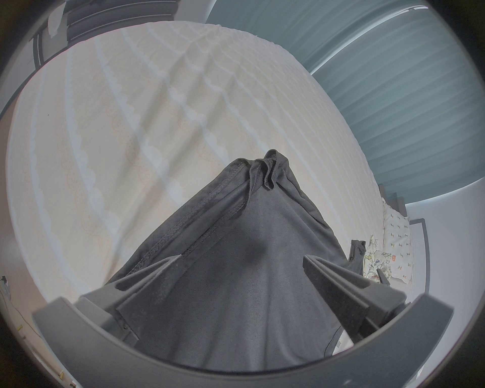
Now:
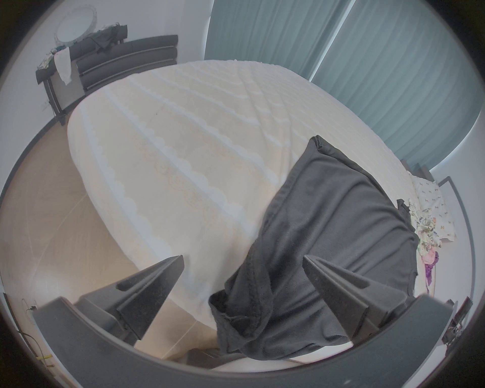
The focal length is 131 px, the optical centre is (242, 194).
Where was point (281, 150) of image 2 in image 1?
[150, 178]
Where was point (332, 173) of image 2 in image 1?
[236, 225]
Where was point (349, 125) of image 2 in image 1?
[332, 136]
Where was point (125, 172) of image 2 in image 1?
out of view
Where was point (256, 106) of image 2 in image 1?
[171, 89]
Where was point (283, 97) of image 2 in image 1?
[242, 78]
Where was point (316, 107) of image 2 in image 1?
[291, 102]
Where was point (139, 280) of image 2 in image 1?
on the gripper
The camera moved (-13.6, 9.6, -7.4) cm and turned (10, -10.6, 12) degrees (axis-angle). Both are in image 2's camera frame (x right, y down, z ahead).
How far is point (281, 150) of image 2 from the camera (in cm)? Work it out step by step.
Match in image 1: (150, 178)
Lens distortion: too large to triangulate
Depth ~ 20.8 cm
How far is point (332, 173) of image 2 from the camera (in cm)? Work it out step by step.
Match in image 1: (236, 225)
Lens distortion: too large to triangulate
Depth ~ 21.1 cm
